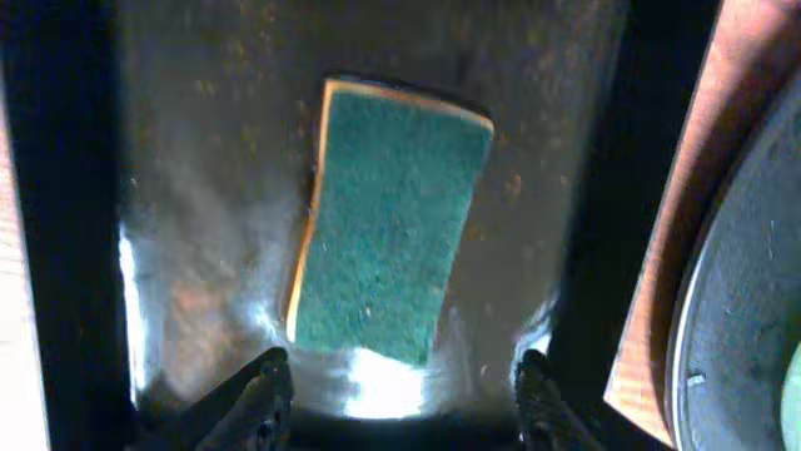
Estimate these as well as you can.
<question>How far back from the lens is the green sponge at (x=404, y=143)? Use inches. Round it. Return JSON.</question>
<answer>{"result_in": 5}</answer>
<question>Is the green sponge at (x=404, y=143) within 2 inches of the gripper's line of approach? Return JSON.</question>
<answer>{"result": true}</answer>
